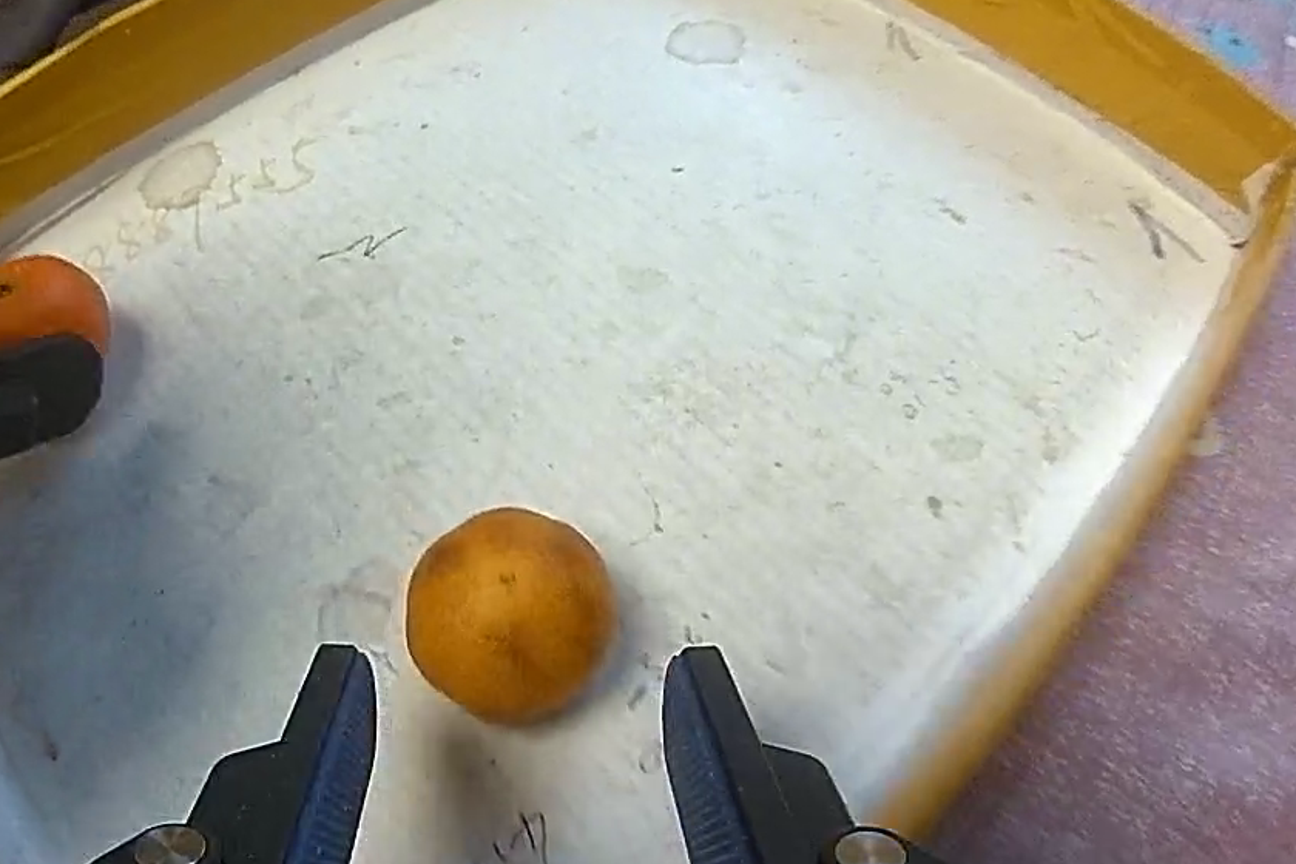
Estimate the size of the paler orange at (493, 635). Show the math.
Real size: about 3.1 cm
Endpoints: (449, 700), (570, 527)
Size in pixels = sqrt((570 - 449)^2 + (700 - 527)^2) = 211 px
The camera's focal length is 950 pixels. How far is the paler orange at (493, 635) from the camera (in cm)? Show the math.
Distance = focal length * real size / size in pixels = 950 * 3.1 / 211 = 14.0 cm
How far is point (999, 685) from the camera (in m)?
0.107
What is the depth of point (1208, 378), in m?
0.129
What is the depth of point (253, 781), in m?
0.089
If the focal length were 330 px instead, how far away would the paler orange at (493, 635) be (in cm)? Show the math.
Distance = focal length * real size / size in pixels = 330 * 3.1 / 211 = 4.8 cm
